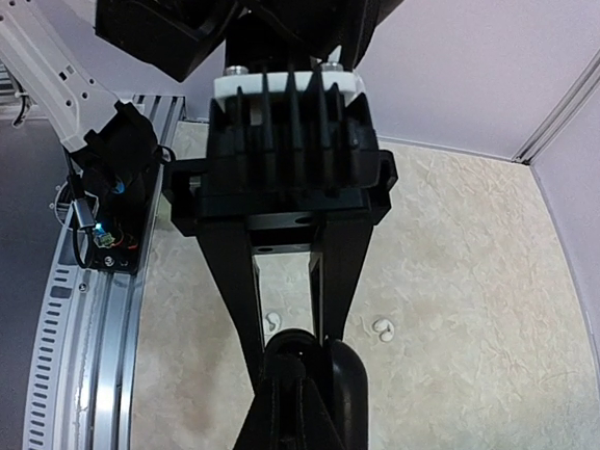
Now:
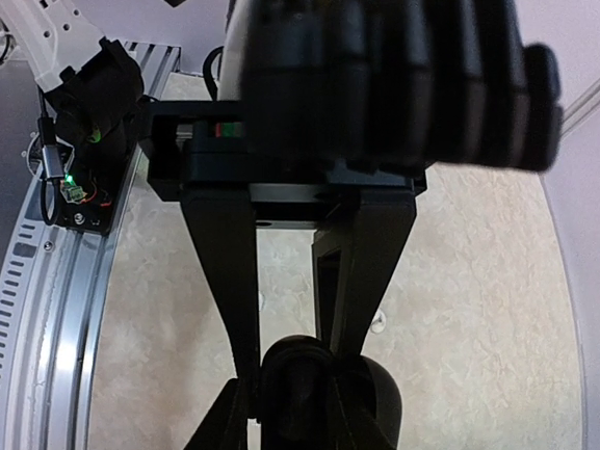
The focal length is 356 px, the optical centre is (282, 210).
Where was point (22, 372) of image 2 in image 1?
[66, 401]
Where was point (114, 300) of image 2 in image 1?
[147, 331]
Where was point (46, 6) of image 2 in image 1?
[65, 78]
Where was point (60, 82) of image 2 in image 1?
[85, 144]
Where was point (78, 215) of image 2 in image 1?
[108, 258]
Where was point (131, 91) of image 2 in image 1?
[147, 146]
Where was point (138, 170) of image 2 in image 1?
[158, 214]
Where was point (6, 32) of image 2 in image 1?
[22, 93]
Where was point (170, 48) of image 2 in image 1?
[174, 98]
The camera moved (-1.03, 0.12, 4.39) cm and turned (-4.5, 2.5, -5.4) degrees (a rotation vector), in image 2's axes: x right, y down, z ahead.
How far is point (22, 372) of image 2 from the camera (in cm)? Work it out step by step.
In image 1: (66, 401)
Lens distortion: too large to triangulate
Depth ~ 25.9 cm
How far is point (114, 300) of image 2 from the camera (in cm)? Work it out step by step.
In image 1: (147, 331)
Lens distortion: too large to triangulate
Depth ~ 31.9 cm
